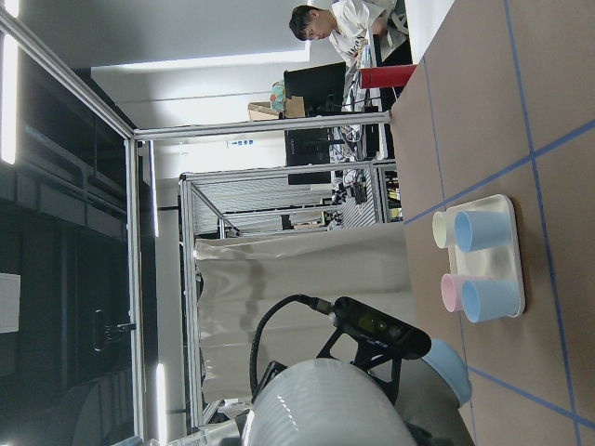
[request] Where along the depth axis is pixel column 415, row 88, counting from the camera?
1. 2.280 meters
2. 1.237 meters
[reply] 2
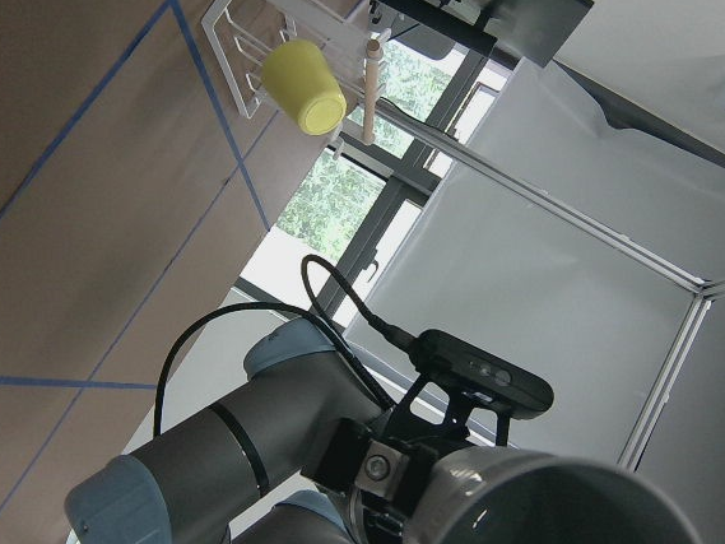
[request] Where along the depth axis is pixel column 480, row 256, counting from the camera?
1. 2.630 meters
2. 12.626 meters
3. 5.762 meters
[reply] 1
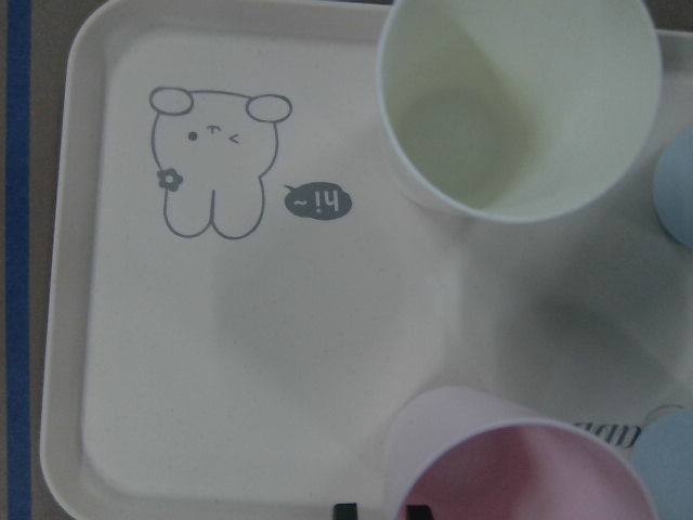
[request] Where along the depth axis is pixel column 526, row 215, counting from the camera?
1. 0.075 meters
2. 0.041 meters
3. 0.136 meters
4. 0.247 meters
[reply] 3
